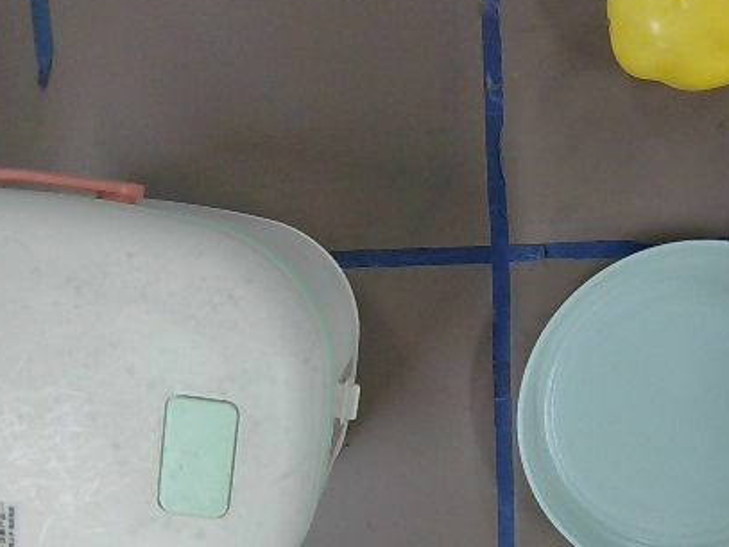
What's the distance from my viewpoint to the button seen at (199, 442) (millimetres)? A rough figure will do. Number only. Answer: 301
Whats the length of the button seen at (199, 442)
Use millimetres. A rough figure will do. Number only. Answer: 45
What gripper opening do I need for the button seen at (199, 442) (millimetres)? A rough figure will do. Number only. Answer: 26
